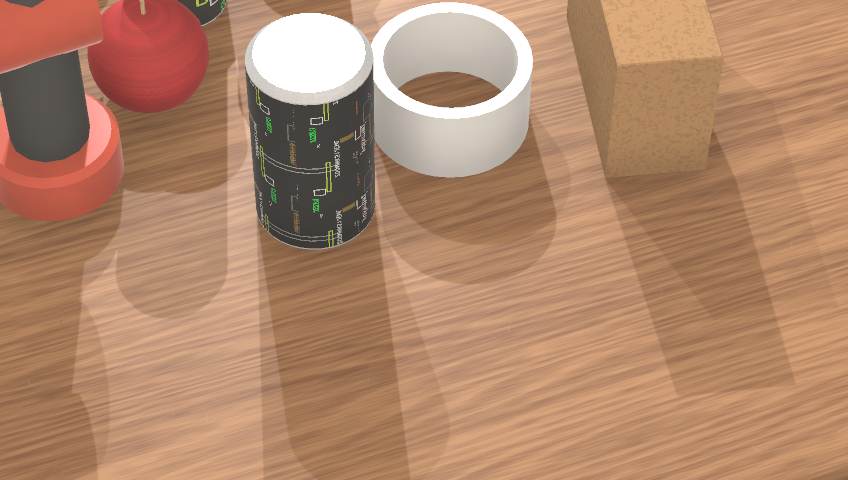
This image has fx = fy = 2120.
### How far does the surface at (x=98, y=137) sit from the surface at (x=506, y=144)?
22.7 centimeters

### Tell me how far into the scene the can seen at (x=312, y=129) sits, measured from the camera.
108.1 centimeters

### Depth to the surface at (x=506, y=144), please.
119.3 centimeters

### How far away does the box seen at (x=648, y=81) sit from the point where this was shot?
113.8 centimeters

### How far away from the viewer does the surface at (x=516, y=35) sit?
120.0 centimeters

### Report the depth value at the surface at (x=91, y=161).
115.3 centimeters

